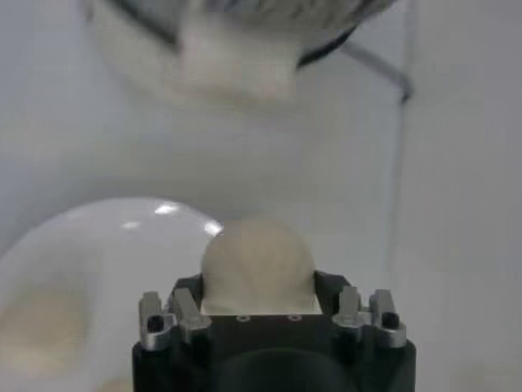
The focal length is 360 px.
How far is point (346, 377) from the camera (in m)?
0.13
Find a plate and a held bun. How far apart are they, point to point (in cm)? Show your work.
Plate: pixel (36, 255), depth ≈ 34.4 cm
Held bun: pixel (258, 264), depth ≈ 21.6 cm
Gap across the image ≈ 21.1 cm
Depth gap = 34.4 - 21.6 = 12.8 cm
Distance = √(gap across the image² + depth gap²) = √(21.1² + 12.8²) = 24.7 cm
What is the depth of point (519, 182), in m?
0.57
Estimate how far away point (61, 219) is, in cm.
34.7
